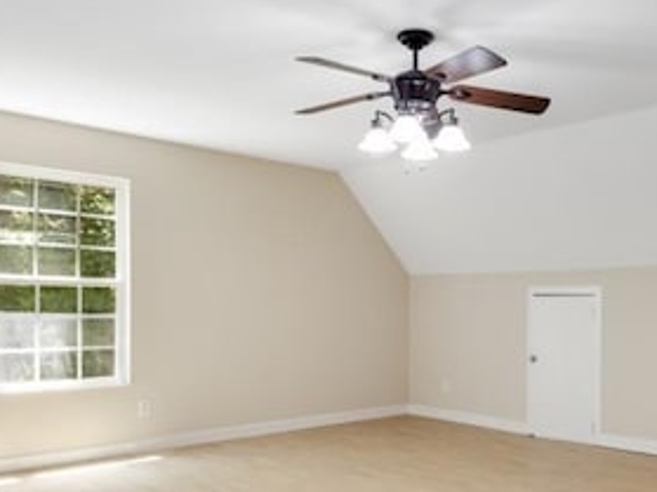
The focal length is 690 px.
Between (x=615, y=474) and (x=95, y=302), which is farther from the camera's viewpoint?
(x=95, y=302)

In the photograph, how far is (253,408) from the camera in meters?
6.67

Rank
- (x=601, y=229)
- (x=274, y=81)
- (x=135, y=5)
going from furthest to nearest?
(x=601, y=229), (x=274, y=81), (x=135, y=5)

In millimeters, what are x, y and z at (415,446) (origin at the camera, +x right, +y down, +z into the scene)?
(808, 1836, 6071)

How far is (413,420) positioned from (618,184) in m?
3.52

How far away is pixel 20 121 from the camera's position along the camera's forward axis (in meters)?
5.76

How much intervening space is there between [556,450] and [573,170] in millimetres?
2452

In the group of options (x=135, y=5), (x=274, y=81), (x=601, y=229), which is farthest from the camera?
(x=601, y=229)

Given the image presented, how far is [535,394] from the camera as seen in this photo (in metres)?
6.46

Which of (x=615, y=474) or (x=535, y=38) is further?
(x=615, y=474)

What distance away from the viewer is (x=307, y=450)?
5960 millimetres

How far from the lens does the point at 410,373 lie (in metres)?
7.93

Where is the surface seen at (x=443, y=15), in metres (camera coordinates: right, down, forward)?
(0.58, -1.10, 3.38)

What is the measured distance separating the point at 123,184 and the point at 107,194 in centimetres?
16

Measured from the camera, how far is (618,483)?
4.57 m

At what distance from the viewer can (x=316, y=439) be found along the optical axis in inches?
255

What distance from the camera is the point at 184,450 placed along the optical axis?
6.06 metres

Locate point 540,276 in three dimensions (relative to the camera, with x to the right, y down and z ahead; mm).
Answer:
(2120, 306, 6582)

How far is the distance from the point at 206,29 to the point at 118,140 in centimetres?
263

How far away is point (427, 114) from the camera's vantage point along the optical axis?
341 centimetres

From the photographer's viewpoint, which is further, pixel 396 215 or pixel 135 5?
pixel 396 215

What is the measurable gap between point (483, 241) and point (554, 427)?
1972 millimetres

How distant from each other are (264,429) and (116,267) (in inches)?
80.7
